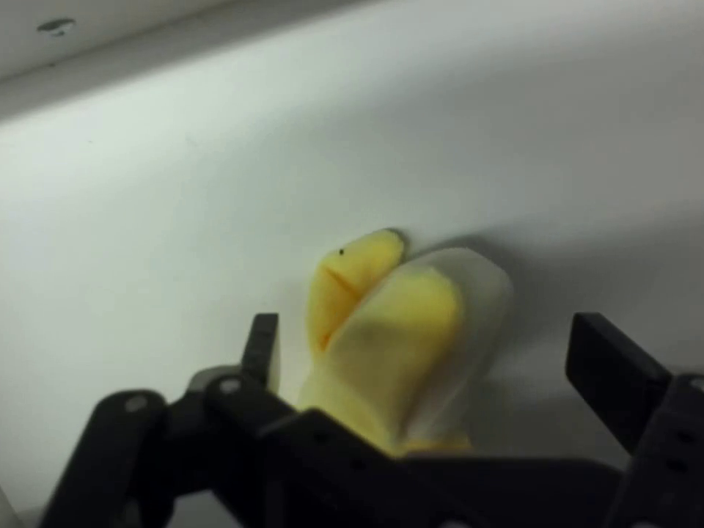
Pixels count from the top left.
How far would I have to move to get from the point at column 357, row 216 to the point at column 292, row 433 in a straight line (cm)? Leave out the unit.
12.0
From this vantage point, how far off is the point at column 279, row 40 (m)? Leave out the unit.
0.183
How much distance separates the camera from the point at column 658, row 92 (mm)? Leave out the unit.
191
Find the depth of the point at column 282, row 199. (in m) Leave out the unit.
0.200
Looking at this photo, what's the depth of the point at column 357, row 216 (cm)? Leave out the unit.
20.3
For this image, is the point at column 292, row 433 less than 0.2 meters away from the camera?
Yes.
